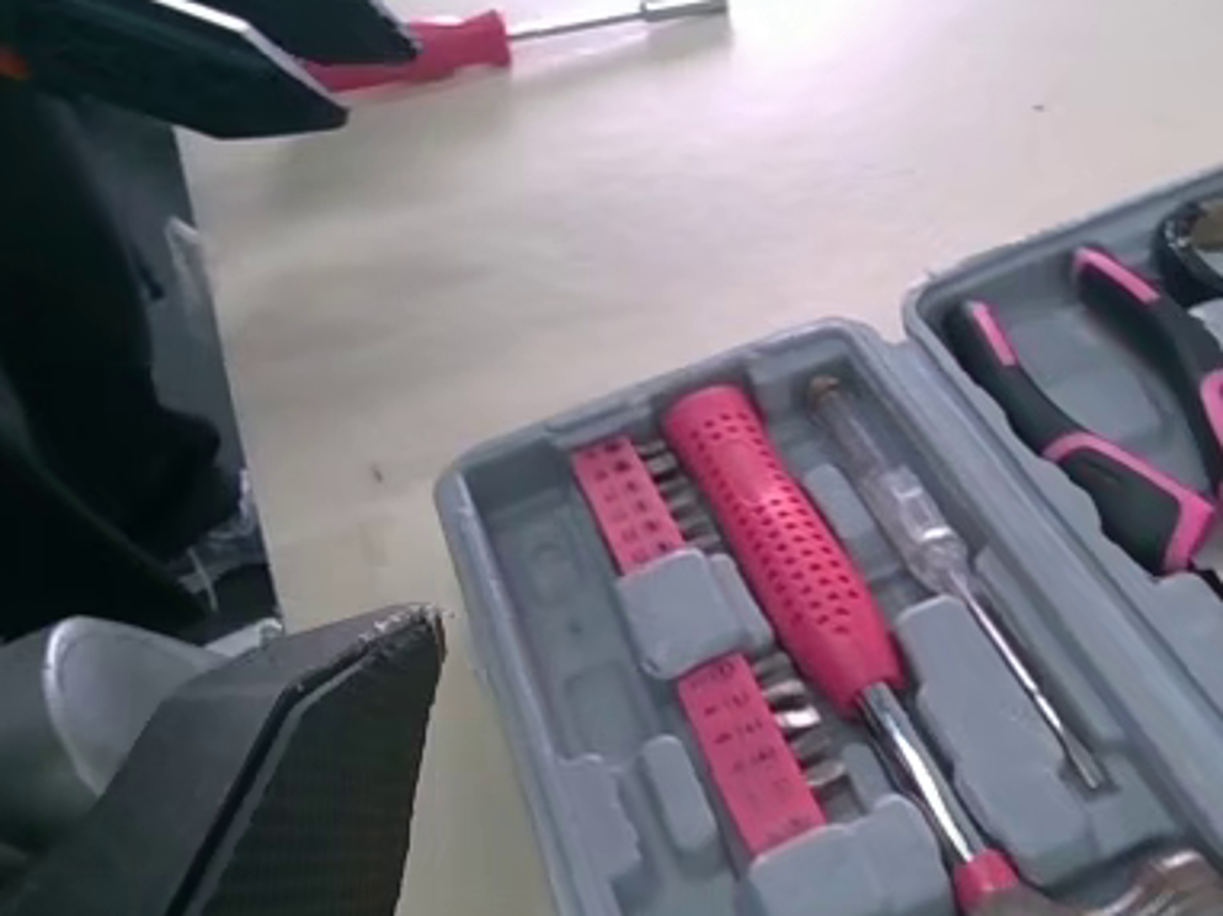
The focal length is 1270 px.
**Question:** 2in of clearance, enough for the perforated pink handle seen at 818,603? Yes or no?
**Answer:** yes

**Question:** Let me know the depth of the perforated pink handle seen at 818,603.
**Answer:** around 27.6cm

